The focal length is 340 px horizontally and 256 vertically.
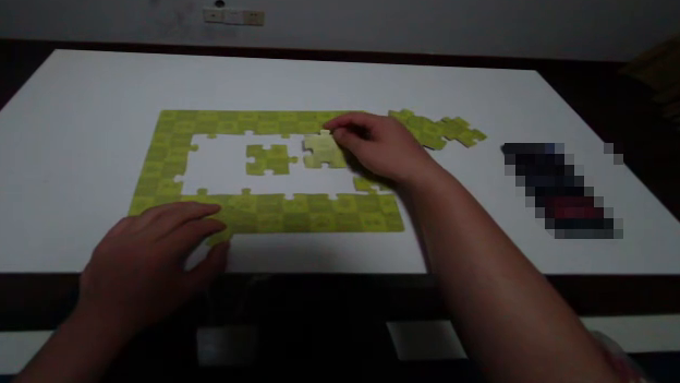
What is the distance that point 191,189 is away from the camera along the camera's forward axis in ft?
1.30

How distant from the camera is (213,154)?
1.389 ft

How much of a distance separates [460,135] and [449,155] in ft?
0.16

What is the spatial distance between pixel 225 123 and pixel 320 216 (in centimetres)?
21.1

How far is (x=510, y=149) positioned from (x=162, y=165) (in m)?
0.48

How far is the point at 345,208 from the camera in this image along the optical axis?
1.402 feet

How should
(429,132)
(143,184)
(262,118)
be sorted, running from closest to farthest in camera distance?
(143,184) → (262,118) → (429,132)

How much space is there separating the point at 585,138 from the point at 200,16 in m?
1.30

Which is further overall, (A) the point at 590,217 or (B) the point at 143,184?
(A) the point at 590,217

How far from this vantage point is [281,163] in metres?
0.44

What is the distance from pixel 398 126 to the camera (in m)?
0.41

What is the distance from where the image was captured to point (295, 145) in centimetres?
45.7

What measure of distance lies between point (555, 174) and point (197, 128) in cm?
47.9

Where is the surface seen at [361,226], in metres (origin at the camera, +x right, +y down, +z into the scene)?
(0.021, 0.049, 0.422)

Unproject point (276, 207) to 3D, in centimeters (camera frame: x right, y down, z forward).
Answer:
(-7.6, 2.4, 40.9)

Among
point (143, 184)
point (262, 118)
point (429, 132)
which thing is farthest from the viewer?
point (429, 132)

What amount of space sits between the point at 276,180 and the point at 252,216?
0.07 m

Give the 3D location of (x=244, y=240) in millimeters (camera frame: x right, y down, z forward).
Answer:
(-106, 69, 387)

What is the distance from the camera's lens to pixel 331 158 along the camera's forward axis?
1.470ft

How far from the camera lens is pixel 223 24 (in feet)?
3.73

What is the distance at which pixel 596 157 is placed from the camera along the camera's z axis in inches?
20.51

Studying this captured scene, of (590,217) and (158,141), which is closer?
(158,141)
